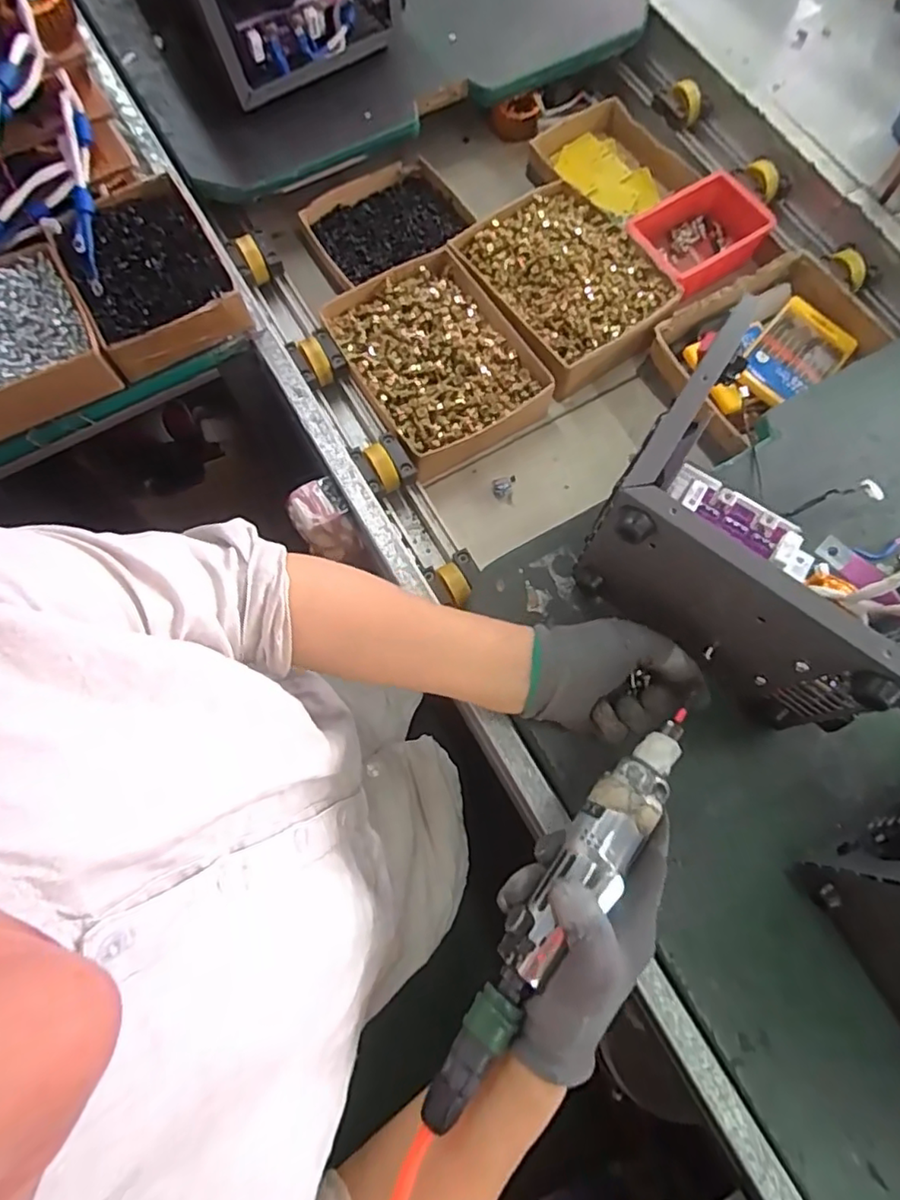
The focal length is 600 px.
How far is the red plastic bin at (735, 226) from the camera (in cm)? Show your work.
Edges: (661, 270), (752, 193)
Real size ≈ 13.7 cm
Size in the image = √((752 - 661)² + (270 - 193)²) = 119 px
Distance from the camera = focal length · real size / size in the image = 600 · 13.7 / 119 = 69.1 cm
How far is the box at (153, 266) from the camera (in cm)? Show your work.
Edges: (113, 194), (193, 356)
Real size ≈ 17.2 cm
Size in the image = √((193 - 113)² + (356 - 194)²) = 181 px
Distance from the camera = focal length · real size / size in the image = 600 · 17.2 / 181 = 57.0 cm
